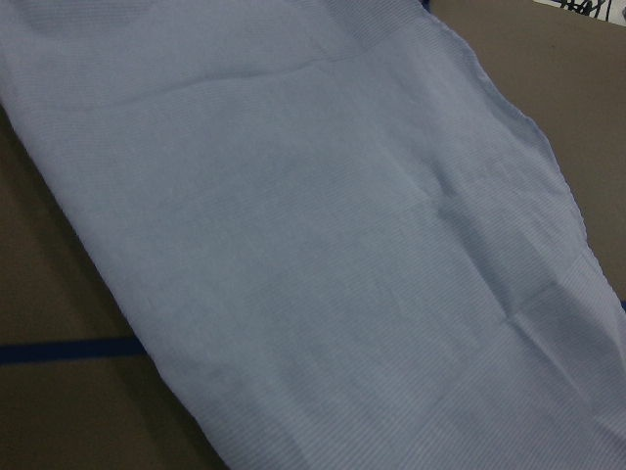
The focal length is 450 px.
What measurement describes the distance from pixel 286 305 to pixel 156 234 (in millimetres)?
84

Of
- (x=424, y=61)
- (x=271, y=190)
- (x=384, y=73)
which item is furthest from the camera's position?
(x=424, y=61)

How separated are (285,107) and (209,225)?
0.387 ft

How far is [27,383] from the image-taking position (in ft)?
0.71

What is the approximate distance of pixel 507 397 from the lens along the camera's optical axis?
300 mm

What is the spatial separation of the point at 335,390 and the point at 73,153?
0.20m

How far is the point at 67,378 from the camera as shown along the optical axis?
223mm

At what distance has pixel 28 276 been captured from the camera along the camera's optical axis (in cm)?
23.5

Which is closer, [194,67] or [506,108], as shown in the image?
[194,67]

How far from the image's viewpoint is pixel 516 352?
31.9cm

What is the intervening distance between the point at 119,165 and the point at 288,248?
0.363ft

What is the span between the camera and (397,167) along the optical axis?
349 millimetres

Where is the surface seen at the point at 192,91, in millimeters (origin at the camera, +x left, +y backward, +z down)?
(83, -311, -100)

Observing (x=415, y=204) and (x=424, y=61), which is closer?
(x=415, y=204)

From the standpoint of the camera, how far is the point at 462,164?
1.227 ft

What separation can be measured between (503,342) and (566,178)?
212mm

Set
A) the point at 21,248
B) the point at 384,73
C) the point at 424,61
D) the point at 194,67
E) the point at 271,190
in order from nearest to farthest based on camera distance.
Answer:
the point at 21,248 → the point at 271,190 → the point at 194,67 → the point at 384,73 → the point at 424,61

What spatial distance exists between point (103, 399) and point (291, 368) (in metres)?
0.10

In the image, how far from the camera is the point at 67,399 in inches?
8.61

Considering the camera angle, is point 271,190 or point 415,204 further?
point 415,204

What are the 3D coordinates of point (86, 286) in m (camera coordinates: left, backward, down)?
(0.121, -0.243, 0.026)

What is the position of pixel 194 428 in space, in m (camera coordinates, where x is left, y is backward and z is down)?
(0.061, -0.233, 0.098)

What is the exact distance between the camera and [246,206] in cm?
28.5
